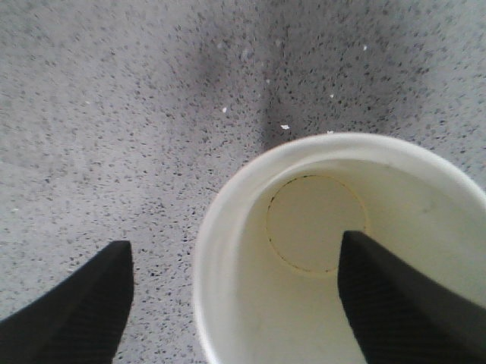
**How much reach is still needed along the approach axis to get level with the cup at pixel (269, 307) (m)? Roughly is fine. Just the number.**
0.03

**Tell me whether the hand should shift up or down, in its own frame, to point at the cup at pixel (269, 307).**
down

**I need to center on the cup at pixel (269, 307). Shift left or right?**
right

